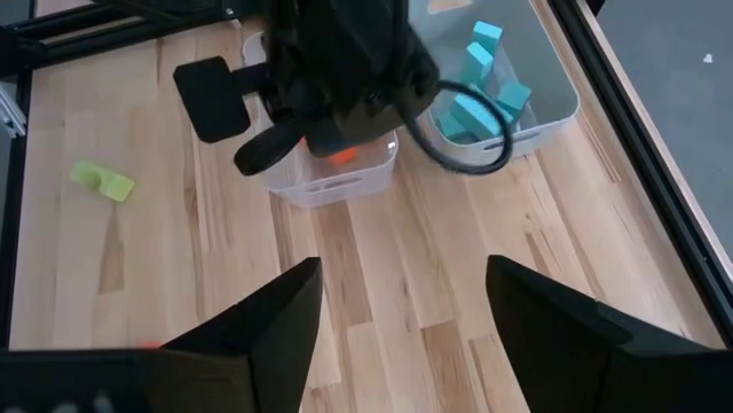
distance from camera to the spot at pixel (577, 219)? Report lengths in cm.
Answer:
40.0 centimeters
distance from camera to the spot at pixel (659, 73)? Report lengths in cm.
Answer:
140.0 centimeters
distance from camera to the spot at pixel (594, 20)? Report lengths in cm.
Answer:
46.9 centimeters
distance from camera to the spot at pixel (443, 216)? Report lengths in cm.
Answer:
41.5 centimeters
